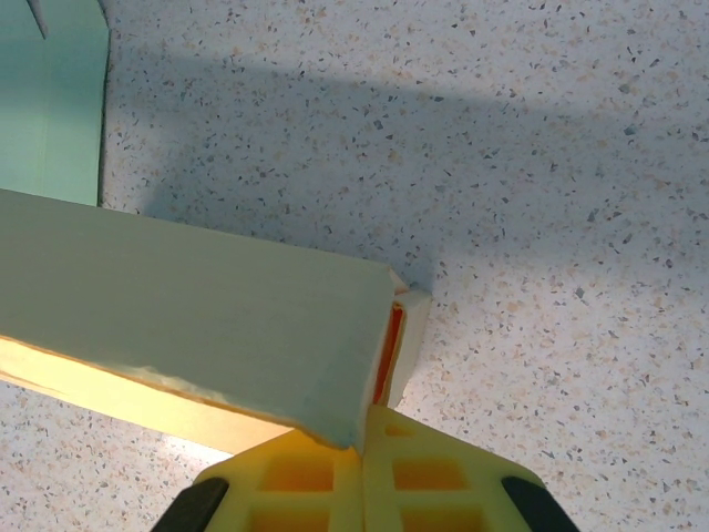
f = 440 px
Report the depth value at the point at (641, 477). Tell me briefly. Roughly 0.172 m.
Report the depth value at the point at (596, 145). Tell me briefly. Roughly 0.175 m.
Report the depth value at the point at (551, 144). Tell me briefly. Roughly 0.179 m.
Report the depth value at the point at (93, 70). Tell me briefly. Roughly 0.225 m.
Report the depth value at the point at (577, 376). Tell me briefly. Roughly 0.177 m.
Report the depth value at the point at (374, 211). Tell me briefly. Roughly 0.195 m.
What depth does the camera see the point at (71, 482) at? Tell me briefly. I'd say 0.229 m.
